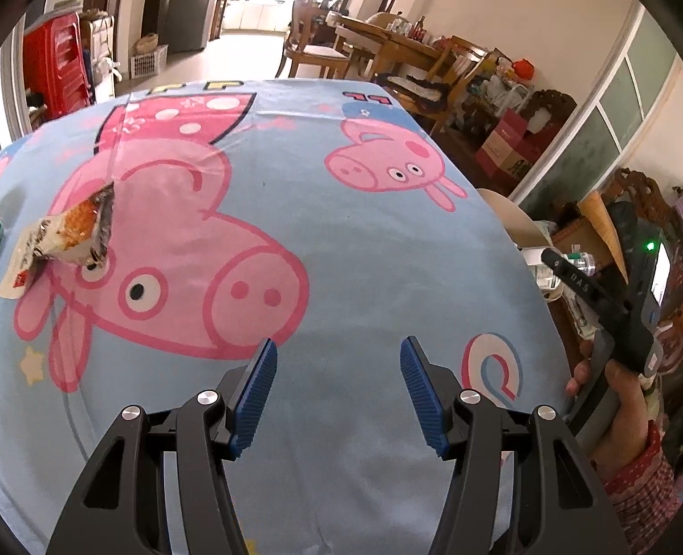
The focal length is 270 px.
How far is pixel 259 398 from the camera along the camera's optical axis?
0.289 feet

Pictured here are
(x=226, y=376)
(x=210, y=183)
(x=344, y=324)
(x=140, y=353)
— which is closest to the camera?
(x=226, y=376)

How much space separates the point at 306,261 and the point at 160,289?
0.096m

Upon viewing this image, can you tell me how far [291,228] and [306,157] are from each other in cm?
9.1

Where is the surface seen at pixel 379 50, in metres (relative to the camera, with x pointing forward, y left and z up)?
(1.441, -0.278, 1.610)

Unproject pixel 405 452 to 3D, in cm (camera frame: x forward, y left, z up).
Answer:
(13.4, -3.8, -10.2)

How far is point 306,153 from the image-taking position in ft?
0.783

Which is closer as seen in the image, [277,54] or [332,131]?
[332,131]

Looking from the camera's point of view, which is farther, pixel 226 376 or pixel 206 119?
pixel 206 119

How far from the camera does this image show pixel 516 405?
17.1cm

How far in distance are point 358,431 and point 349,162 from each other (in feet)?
0.746

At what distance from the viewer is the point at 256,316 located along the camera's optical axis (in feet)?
0.489

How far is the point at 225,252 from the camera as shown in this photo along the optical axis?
0.532 feet

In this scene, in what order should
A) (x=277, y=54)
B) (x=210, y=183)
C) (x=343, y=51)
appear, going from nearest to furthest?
(x=210, y=183) → (x=343, y=51) → (x=277, y=54)

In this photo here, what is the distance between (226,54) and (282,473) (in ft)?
12.627

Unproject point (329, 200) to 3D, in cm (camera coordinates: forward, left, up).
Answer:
(21.4, 0.9, 6.2)

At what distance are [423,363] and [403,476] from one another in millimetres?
89

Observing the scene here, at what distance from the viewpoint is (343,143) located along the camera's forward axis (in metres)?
0.266

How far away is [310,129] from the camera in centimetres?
26.4

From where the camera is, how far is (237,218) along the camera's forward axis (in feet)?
0.585

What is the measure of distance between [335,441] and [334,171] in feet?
0.698

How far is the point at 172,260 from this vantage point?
0.148m
